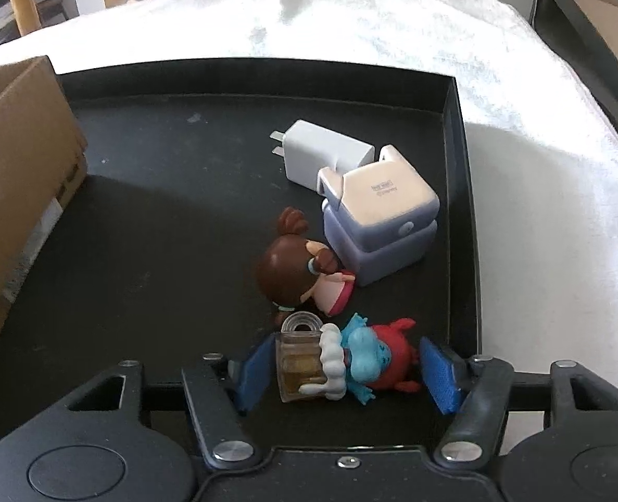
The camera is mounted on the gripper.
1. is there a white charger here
yes
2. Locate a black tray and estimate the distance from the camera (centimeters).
(156,195), 23.3 cm
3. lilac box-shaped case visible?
yes
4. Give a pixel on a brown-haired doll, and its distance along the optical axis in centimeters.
(297,267), 16.4 cm
